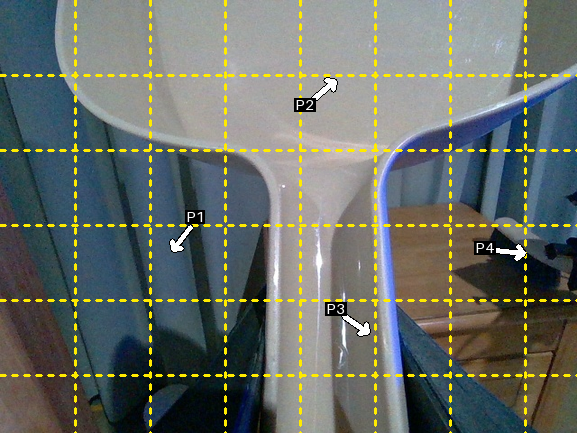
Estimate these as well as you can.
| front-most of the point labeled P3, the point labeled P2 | the point labeled P3 |
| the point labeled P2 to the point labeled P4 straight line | 63.6 centimetres |
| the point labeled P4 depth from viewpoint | 64.6 centimetres |
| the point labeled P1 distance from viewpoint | 76.9 centimetres |
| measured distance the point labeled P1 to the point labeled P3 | 74.2 centimetres |
